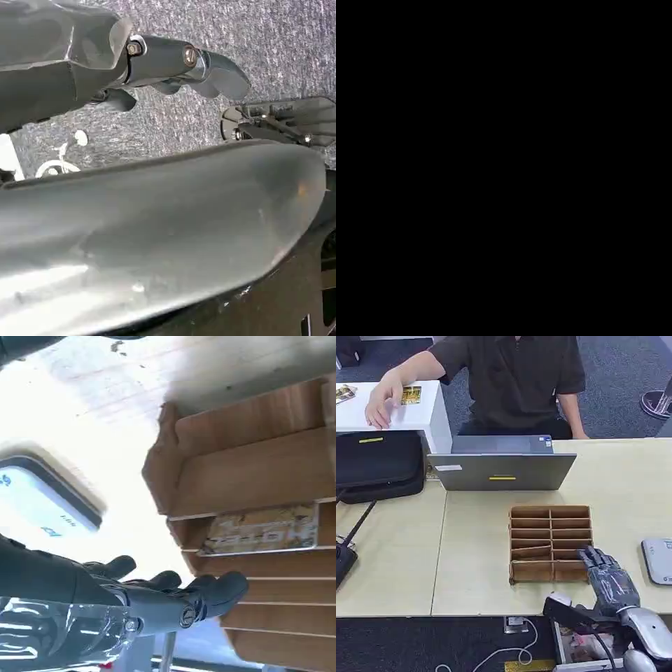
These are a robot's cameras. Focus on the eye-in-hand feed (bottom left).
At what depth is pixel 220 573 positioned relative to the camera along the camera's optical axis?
0.670 ft

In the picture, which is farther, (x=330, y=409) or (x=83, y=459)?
(x=83, y=459)

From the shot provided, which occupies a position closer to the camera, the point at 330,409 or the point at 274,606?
the point at 330,409

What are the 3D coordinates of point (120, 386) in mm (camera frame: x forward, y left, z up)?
(218, 34, 84)

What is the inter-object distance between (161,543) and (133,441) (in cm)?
19.4

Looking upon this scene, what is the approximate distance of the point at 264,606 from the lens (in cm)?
22.5

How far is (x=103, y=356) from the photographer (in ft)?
0.659

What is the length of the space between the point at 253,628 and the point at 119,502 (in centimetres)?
20.1

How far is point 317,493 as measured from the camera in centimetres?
14.7

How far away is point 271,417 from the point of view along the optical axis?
18.0 centimetres

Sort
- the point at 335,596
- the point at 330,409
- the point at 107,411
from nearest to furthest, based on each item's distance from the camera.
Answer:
the point at 330,409 < the point at 335,596 < the point at 107,411

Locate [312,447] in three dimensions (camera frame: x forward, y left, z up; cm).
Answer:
(16.7, -8.1, 3.1)

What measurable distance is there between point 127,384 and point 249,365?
0.277ft

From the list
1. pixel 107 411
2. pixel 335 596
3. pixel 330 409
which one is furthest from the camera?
pixel 107 411

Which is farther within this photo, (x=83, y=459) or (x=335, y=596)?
(x=83, y=459)

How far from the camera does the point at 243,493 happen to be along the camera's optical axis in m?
0.172

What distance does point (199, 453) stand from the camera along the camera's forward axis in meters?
0.213

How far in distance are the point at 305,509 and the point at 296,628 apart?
0.339 feet

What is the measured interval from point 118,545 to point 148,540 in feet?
0.195

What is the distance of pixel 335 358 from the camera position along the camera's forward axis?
0.170m

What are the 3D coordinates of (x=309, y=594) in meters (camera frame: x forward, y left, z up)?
(0.190, -0.090, -0.058)

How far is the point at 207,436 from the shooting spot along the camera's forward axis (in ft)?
0.668
